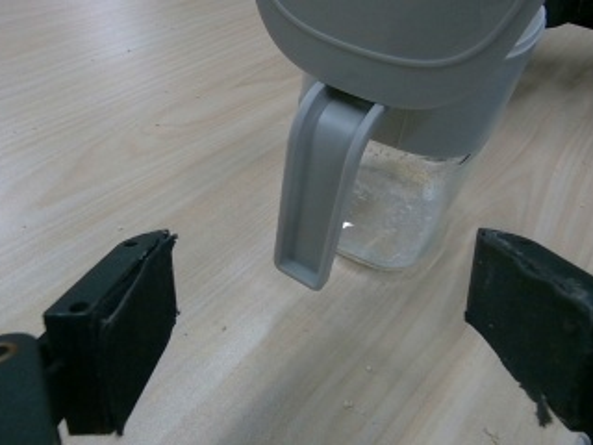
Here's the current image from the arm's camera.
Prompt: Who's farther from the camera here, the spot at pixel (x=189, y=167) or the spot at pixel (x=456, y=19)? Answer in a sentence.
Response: That would be the spot at pixel (x=189, y=167).

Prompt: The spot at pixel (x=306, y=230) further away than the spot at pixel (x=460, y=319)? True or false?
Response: false

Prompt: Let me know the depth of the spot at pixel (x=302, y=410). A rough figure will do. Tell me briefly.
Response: 145 mm from the camera.

